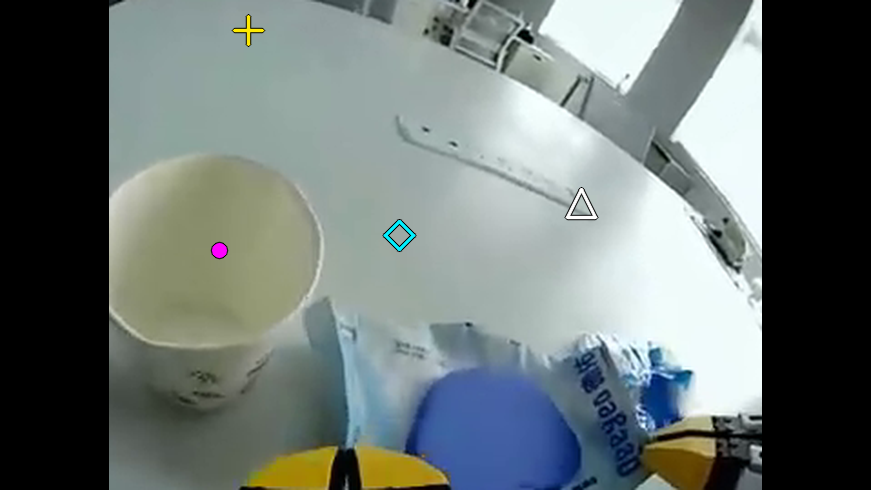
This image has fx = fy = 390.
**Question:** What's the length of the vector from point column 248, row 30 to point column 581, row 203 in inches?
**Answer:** 20.2

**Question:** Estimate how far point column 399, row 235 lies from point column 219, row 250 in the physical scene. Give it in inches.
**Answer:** 5.7

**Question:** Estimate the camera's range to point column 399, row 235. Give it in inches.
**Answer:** 10.2

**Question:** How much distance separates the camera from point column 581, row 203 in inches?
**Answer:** 19.9

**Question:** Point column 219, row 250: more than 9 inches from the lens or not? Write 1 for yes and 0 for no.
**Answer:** 0

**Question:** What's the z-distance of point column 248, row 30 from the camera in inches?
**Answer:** 17.0

